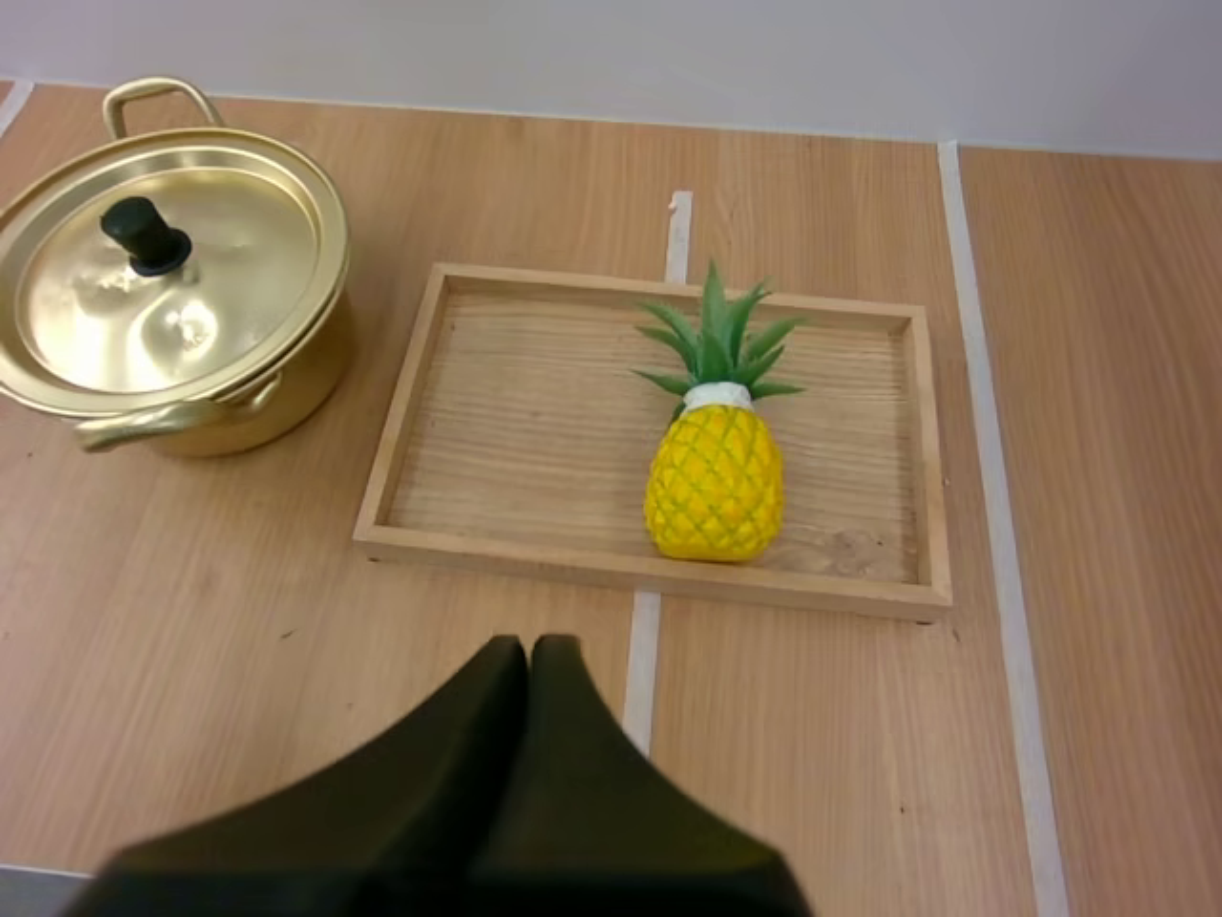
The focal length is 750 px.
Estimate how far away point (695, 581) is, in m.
0.321
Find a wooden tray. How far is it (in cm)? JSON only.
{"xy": [524, 430], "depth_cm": 36.8}
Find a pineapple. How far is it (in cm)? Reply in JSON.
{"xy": [715, 501], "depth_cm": 29.1}
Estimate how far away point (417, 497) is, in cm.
35.3
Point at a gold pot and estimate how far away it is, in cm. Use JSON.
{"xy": [176, 319], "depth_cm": 32.0}
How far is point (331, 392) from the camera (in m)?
0.389
